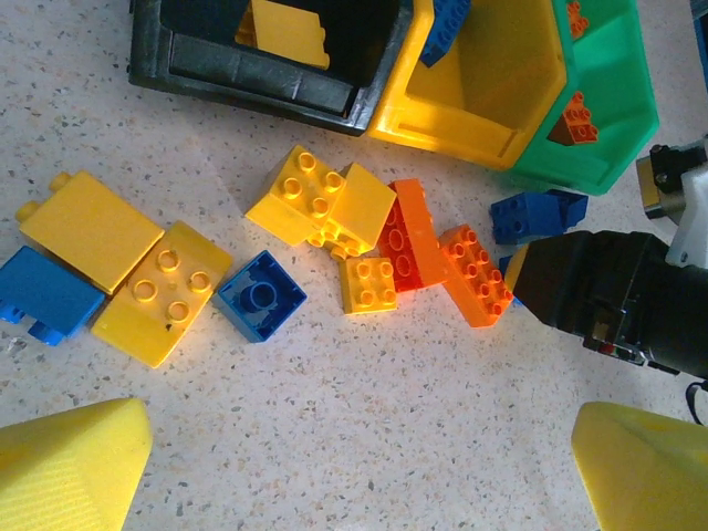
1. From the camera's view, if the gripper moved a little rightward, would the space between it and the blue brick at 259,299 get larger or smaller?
larger
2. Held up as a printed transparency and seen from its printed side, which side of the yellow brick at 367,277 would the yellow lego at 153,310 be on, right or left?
left
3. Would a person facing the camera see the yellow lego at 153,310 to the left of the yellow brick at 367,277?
no
